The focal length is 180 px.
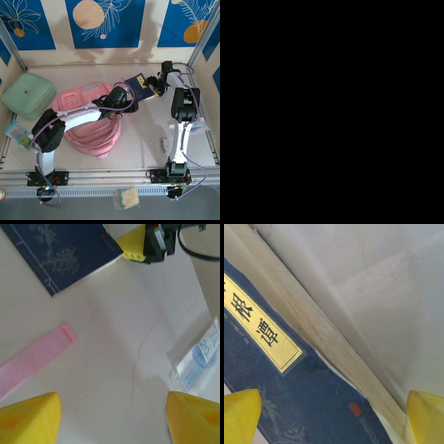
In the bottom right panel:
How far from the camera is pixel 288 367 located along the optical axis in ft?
0.357

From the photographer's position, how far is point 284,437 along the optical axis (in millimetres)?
145

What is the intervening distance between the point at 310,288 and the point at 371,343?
1.84 inches

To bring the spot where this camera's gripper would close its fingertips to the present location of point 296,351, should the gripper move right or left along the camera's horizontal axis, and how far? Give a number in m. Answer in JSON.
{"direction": "left", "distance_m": 0.021}

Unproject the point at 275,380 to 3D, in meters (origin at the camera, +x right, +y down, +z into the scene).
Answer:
(-0.040, 0.031, 0.121)

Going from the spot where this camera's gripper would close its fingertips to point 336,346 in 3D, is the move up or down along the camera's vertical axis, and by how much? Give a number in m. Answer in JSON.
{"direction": "up", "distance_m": 0.027}

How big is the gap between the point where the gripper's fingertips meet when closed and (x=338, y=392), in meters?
0.004

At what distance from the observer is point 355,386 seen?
8.9 centimetres

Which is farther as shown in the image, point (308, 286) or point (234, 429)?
point (308, 286)

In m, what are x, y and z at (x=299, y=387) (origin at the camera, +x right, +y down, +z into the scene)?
(-0.021, 0.033, 0.111)

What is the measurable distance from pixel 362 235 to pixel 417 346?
59 millimetres

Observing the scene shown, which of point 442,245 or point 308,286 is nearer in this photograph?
point 442,245

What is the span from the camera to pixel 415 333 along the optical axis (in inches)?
3.39

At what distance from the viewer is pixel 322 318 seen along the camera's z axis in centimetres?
10.3

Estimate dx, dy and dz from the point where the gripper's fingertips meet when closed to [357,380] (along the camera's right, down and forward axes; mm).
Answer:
(12, -10, -2)

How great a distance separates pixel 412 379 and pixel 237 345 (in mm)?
117

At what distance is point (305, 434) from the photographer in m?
0.127

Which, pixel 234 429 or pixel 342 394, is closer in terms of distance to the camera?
pixel 234 429

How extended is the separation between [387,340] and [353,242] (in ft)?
0.170

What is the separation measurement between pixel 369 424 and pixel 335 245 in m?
0.092

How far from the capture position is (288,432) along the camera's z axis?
0.139 metres

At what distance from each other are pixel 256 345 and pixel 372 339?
74 mm

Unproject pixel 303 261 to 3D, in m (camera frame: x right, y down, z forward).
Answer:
(-0.017, -0.041, 0.102)

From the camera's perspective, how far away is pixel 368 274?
88 mm

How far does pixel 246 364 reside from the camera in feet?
0.433
